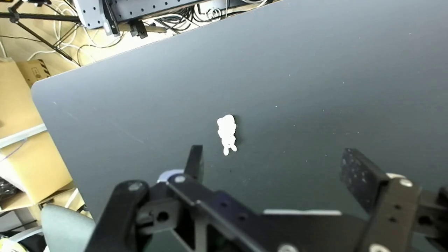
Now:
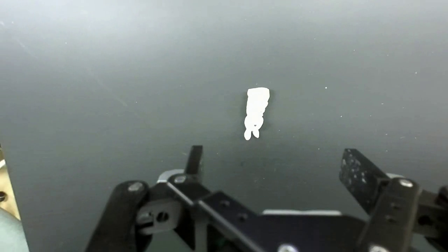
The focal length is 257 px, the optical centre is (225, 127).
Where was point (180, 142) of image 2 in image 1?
[183, 162]
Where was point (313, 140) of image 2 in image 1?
[278, 146]
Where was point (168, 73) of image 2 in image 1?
[162, 116]
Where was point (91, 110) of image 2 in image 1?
[120, 149]
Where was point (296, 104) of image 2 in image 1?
[258, 122]
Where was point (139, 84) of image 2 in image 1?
[145, 127]
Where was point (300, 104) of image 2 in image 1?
[261, 121]
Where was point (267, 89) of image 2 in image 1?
[231, 115]
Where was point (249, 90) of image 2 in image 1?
[218, 119]
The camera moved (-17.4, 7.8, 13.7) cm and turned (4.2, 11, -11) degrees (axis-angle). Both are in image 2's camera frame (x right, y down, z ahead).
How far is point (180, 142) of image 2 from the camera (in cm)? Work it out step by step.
Match in image 1: (183, 162)
Lens distortion: small
With the camera's turn undone = (183, 162) rotated by (-4.2, -11, 11) degrees = (121, 170)
Parallax in x = 121 - 180 = -59 px
Pixels from centre = 121 - 225 = -104 px
Depth = (focal length * move right - pixels from centre * move ahead) / parallax = (257 * (-17.4) - (-104) * 13.7) / (-59) = (-4471.8 - (-1424.8)) / (-59) = -3047 / (-59) = 51.6 cm
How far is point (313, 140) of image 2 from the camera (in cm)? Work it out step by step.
Match in image 1: (278, 146)
Lens distortion: small
With the camera's turn undone = (278, 146) rotated by (-4.2, -11, 11) degrees = (222, 169)
Parallax in x = 222 - 313 = -91 px
Pixels from centre = 222 - 225 = -3 px
Depth = (focal length * move right - pixels from centre * move ahead) / parallax = (257 * (-17.4) - (-3) * 13.7) / (-91) = (-4471.8 - (-41.1)) / (-91) = -4430.7 / (-91) = 48.7 cm
